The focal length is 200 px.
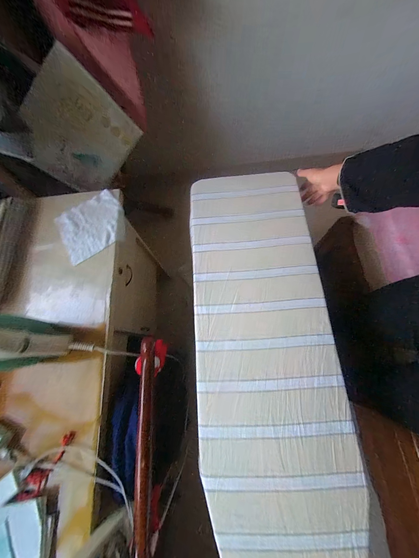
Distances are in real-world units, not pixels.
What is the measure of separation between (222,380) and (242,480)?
0.18 m

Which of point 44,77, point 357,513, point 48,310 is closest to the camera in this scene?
point 357,513

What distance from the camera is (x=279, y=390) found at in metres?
0.42

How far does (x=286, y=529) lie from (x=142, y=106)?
4.233 ft

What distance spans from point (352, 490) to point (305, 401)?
16.2 cm

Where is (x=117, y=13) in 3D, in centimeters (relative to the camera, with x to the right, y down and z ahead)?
(-24.3, -70.4, 53.3)

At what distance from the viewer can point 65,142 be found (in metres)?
0.64

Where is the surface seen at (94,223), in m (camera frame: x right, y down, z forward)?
(-0.314, -0.153, 0.551)

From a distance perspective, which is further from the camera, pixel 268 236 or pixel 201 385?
pixel 268 236

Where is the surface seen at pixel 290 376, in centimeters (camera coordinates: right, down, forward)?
(17.2, 20.7, 42.6)

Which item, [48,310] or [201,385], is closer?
[201,385]

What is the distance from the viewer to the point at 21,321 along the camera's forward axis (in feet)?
1.24

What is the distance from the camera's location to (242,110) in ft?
2.00

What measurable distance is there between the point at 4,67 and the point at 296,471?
3.740ft

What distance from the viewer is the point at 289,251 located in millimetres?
512

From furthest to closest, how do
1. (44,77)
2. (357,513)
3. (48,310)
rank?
(44,77)
(48,310)
(357,513)

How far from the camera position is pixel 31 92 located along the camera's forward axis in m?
0.56

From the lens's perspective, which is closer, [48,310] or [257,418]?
[257,418]

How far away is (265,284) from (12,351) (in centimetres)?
47.8

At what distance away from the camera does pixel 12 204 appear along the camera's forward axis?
559 millimetres

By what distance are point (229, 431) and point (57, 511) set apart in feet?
1.11

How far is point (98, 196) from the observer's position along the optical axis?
1.874 feet

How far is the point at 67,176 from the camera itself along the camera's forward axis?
680 millimetres
